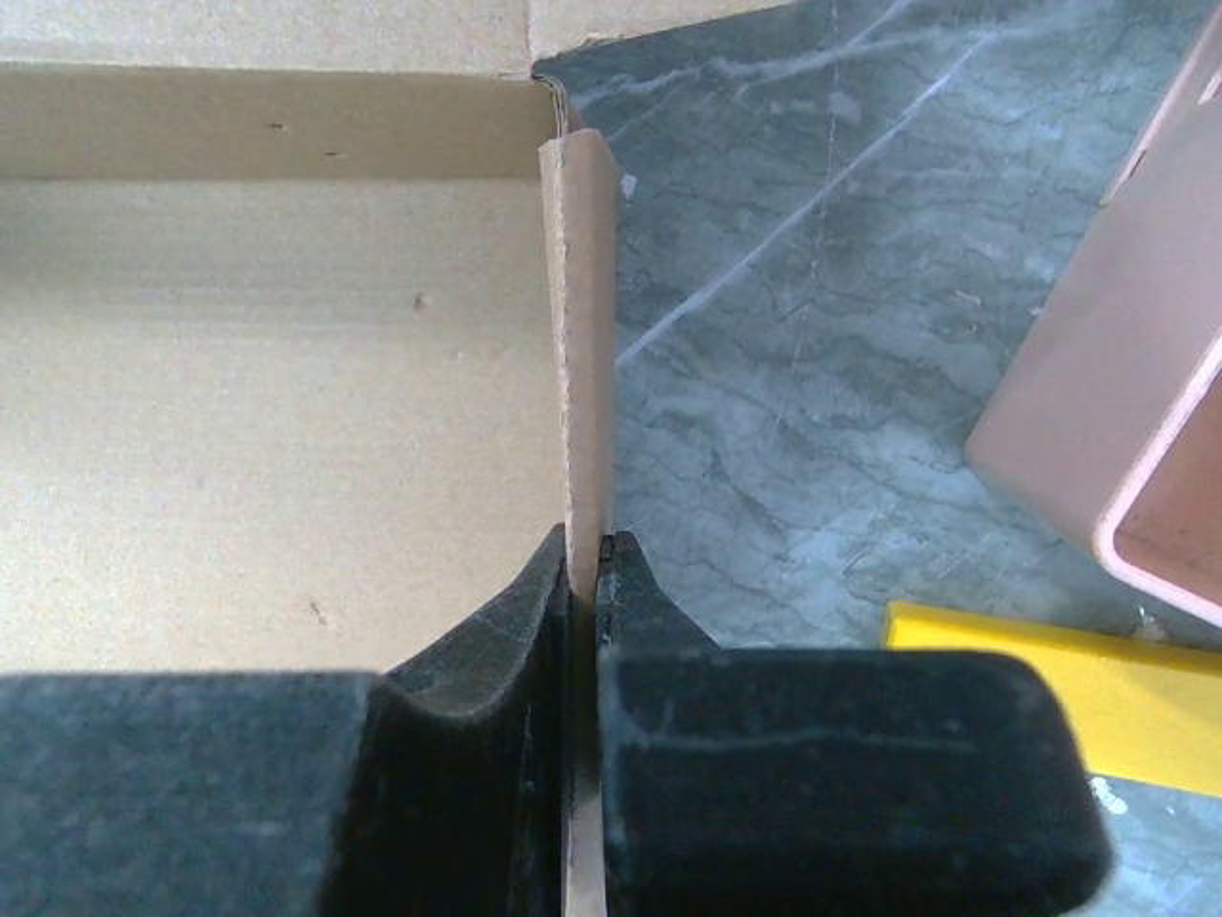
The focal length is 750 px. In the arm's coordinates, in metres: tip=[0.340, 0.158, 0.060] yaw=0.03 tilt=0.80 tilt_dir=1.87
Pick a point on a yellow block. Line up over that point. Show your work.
Yellow block: pixel (1142, 702)
Where the gripper would land: (664, 496)
Offset right in the image ~ 0.110 m
Offset up in the image ~ -0.038 m
Image right, in the arm's axes = (cos(yaw), sin(yaw)) = (cos(0.03), sin(0.03)) = (1.000, 0.030)
Image up, in the arm's axes = (-sin(yaw), cos(yaw)) = (-0.030, 1.000)
Move = offset right * image right + offset up * image up = 0.110 * (1.000, 0.030) + (-0.038) * (-0.030, 1.000) = (0.111, -0.035) m
Target = tip + move = (0.340, 0.158) + (0.111, -0.035) = (0.451, 0.123) m
Length of the move = sqrt(0.111**2 + (-0.035)**2) = 0.116 m
Lined up already (within 0.02 m)? 0.116 >= 0.02, so no
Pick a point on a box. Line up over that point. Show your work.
Box: pixel (308, 230)
Where the gripper would land: (664, 496)
Offset right in the image ~ -0.075 m
Offset up in the image ~ 0.064 m
Image right, in the arm's axes = (cos(yaw), sin(yaw)) = (cos(0.03), sin(0.03)) = (1.000, 0.030)
Image up, in the arm's axes = (-sin(yaw), cos(yaw)) = (-0.030, 1.000)
Move = offset right * image right + offset up * image up = -0.075 * (1.000, 0.030) + 0.064 * (-0.030, 1.000) = (-0.077, 0.062) m
Target = tip + move = (0.340, 0.158) + (-0.077, 0.062) = (0.263, 0.220) m
Length of the move = sqrt((-0.077)**2 + 0.062**2) = 0.099 m
Lined up already (within 0.02 m)? 0.099 >= 0.02, so no
